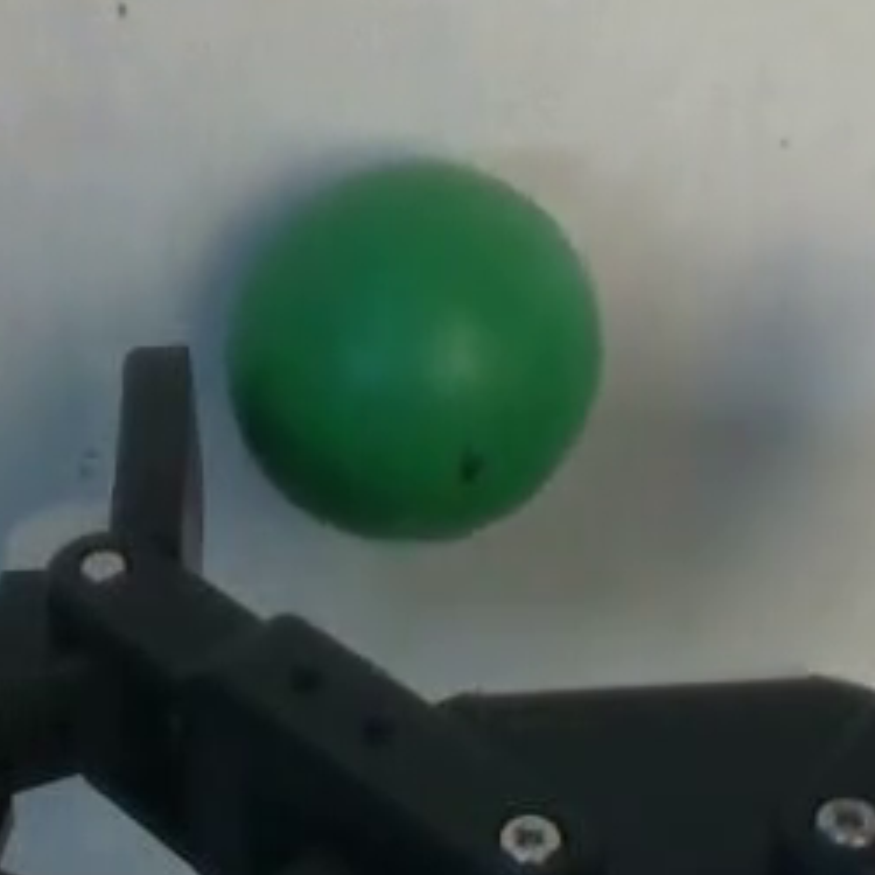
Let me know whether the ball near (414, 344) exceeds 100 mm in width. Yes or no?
No
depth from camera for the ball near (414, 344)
235 mm
